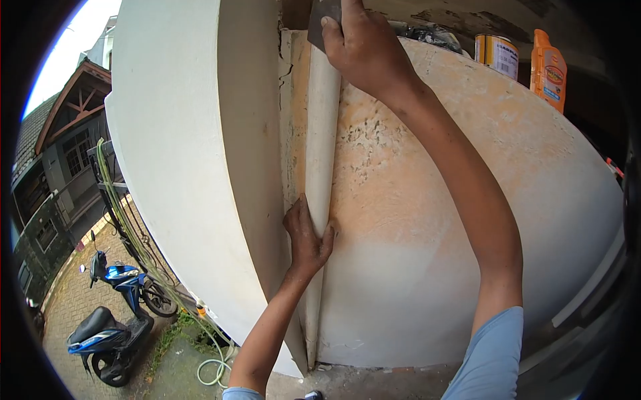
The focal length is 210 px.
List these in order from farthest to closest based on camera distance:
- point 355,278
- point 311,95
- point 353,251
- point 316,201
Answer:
1. point 355,278
2. point 353,251
3. point 316,201
4. point 311,95

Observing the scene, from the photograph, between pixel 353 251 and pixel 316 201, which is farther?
pixel 353 251

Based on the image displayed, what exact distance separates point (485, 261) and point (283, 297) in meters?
0.32

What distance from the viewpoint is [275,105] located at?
26.8 cm

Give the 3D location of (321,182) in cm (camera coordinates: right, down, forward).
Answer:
(-0.7, -3.8, 29.7)

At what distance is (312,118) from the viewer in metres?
0.25

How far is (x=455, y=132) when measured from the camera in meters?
0.15

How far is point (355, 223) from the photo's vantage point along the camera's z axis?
386mm

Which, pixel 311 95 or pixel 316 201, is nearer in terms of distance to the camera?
pixel 311 95

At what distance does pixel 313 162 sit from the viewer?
0.28 m

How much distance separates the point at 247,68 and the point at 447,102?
0.885 ft

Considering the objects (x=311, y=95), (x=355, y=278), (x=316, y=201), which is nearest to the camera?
(x=311, y=95)

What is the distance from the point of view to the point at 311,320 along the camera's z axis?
58.0cm

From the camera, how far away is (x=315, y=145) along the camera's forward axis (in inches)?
10.47

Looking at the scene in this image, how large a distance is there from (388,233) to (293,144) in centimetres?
24.3

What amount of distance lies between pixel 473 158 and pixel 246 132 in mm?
242

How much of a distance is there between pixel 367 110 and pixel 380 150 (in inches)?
2.56

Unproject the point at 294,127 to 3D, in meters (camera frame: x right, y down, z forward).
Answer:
(-0.049, -0.126, 0.297)

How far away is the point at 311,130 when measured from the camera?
0.26m

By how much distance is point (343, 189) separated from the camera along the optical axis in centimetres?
34.7

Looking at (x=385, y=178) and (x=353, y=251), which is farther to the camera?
(x=353, y=251)

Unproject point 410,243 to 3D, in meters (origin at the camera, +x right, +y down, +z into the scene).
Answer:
(0.173, 0.071, 0.394)

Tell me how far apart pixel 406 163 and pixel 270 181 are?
0.21m
